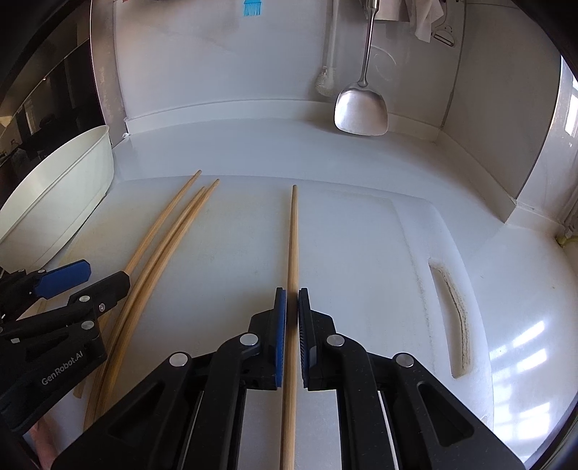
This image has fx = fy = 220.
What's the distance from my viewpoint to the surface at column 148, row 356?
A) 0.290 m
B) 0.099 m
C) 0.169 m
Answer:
B
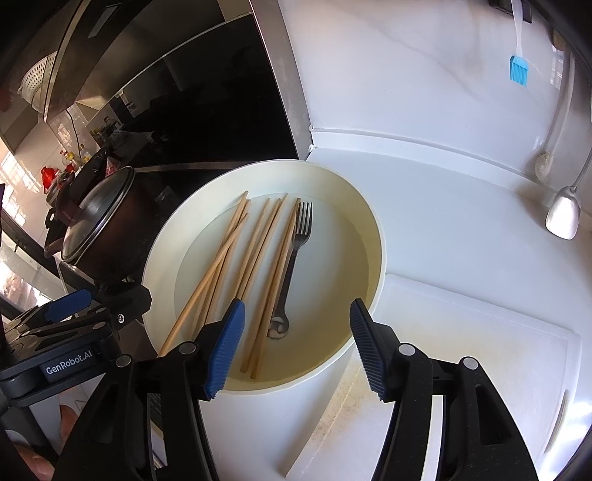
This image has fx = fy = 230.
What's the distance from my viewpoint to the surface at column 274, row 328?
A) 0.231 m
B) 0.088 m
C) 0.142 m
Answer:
A
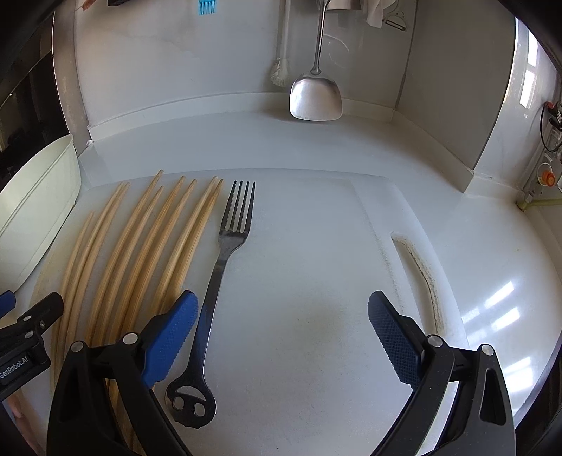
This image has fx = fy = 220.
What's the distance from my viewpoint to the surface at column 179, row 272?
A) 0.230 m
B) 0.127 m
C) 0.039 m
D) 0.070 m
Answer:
B
